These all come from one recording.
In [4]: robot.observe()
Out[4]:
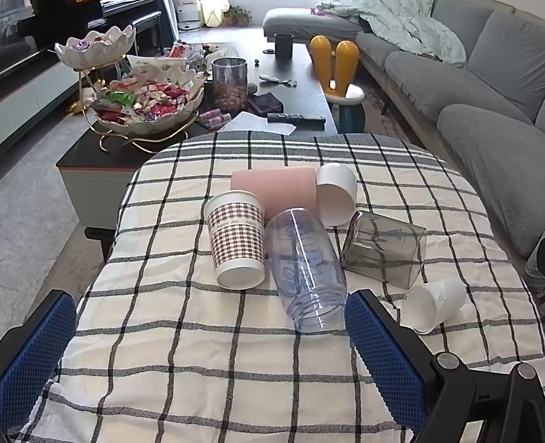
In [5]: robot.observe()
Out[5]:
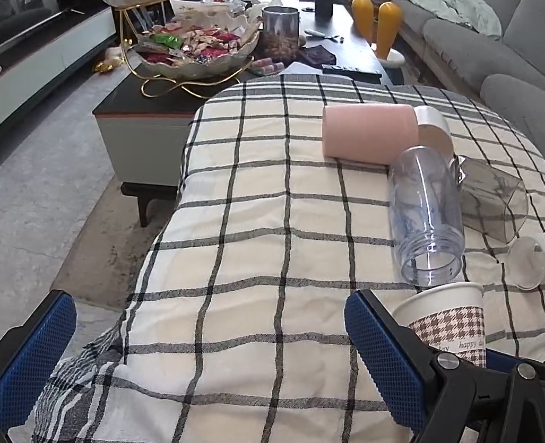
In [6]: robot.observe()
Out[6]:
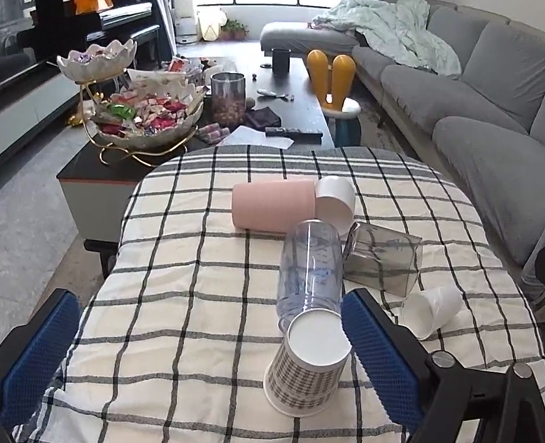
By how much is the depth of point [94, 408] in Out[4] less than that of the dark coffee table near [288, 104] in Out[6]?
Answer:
0.819 m
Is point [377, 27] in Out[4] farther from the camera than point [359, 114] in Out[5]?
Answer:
yes
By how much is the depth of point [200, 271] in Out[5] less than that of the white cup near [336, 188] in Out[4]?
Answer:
0.124 m
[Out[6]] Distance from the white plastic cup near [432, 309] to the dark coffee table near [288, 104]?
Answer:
0.892 m
